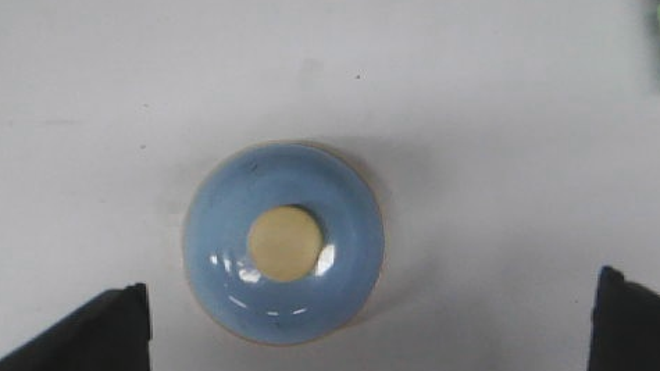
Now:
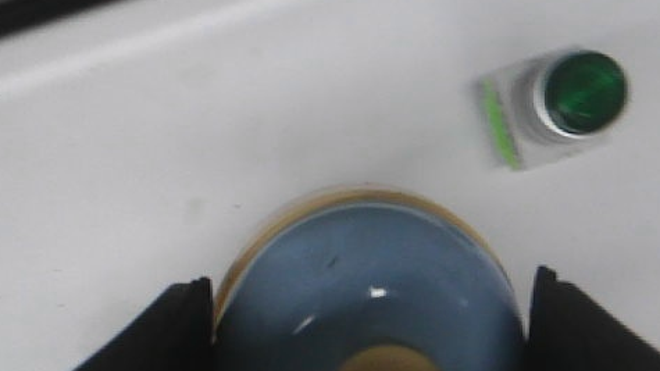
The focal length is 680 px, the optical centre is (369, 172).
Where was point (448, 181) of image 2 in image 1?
[596, 97]
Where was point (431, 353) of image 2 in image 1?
moved
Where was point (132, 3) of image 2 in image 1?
out of view
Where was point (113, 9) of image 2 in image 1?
out of view
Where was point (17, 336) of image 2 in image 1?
[78, 171]
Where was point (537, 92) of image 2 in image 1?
out of view
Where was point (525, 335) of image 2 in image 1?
on the gripper
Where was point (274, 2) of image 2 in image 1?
out of view
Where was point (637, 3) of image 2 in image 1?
out of view
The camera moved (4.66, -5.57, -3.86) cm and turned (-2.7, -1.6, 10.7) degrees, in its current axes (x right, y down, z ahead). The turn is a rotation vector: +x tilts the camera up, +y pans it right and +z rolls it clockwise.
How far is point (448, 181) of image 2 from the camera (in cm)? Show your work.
Match in image 1: (596, 97)
Lens distortion: small
Corrected for the turn = (596, 97) rotated by (2.7, 1.6, -10.7) degrees = (598, 20)
Shift in y = 20 - 181 = -161 px
Pixels from centre = 20 - 172 = -152 px
Depth = (focal length · move down - pixels from centre · move ahead) / shift = (680 · (-5.57) - (-152) · (-3.86)) / (-161) = (-3787.6 - 586.72) / (-161) = -4374.32 / (-161) = 27.2 cm
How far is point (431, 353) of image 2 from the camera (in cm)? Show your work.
Match in image 1: it moved, so can't triangulate
Estimated depth ≈ 10.8 cm
